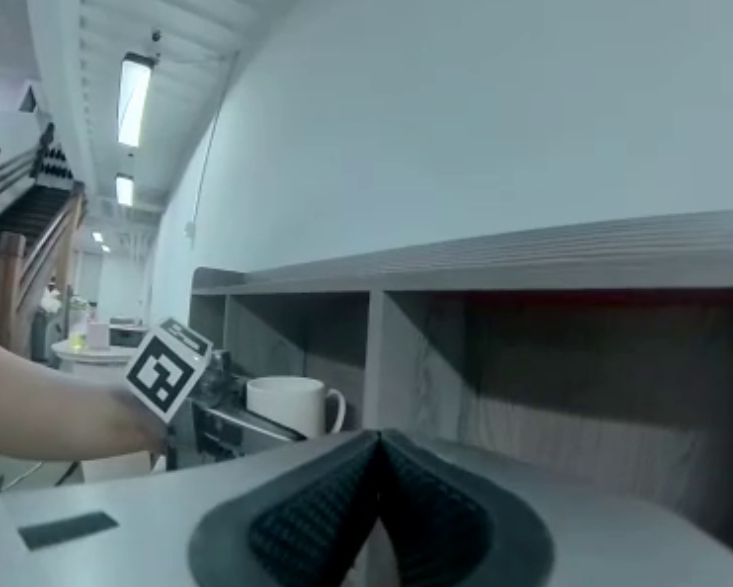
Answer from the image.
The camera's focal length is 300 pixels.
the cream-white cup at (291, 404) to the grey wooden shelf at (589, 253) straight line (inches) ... 10.9
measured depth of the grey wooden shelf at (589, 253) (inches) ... 6.5
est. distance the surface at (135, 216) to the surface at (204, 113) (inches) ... 107.7
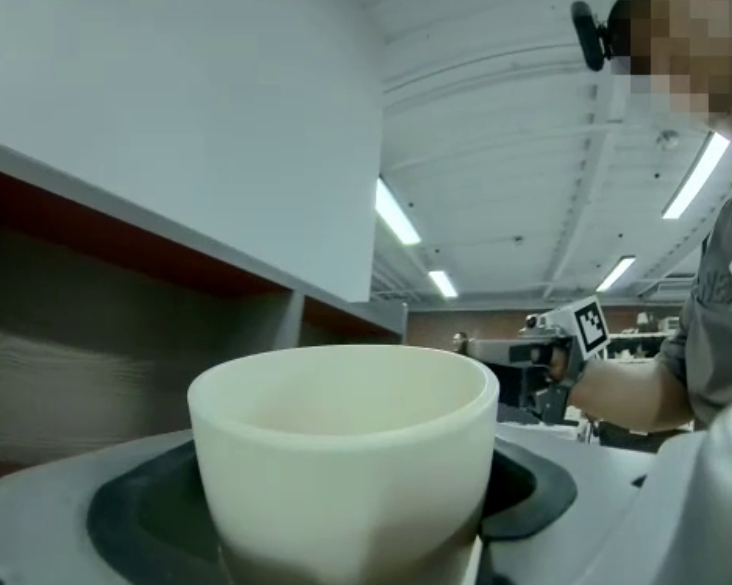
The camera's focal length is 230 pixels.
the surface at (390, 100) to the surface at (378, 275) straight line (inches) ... 120.0
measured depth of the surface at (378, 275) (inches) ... 169.6
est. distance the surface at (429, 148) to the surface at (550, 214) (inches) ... 66.7
